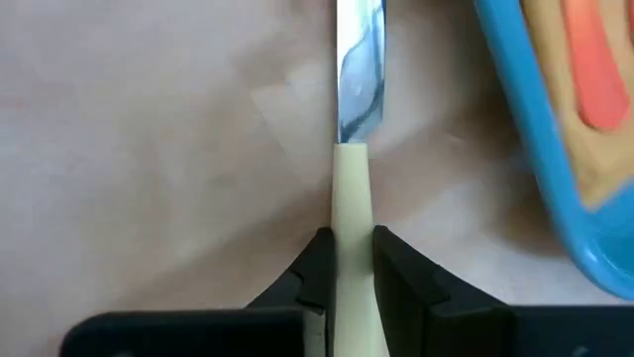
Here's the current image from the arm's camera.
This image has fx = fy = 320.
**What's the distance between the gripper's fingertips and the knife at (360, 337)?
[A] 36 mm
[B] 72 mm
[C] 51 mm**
A

